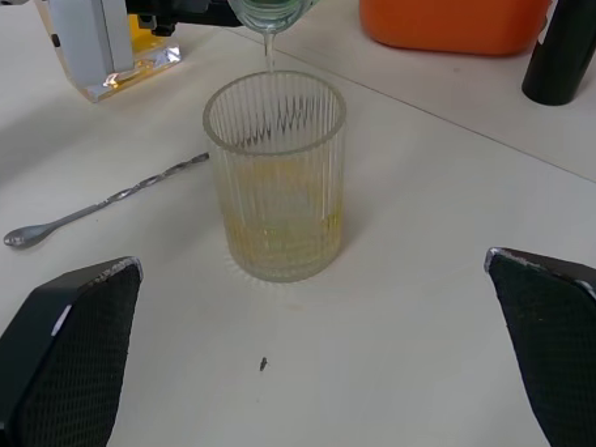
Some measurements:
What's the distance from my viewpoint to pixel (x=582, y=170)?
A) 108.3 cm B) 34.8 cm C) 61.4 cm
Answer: B)
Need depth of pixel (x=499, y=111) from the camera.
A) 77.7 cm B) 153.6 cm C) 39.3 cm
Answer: C)
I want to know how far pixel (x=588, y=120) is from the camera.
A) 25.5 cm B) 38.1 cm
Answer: B)
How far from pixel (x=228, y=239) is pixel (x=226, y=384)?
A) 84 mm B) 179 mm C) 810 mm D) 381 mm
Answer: A)
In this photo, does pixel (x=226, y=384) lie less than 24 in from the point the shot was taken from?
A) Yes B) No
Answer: A)
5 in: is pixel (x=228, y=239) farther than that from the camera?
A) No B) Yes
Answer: B)
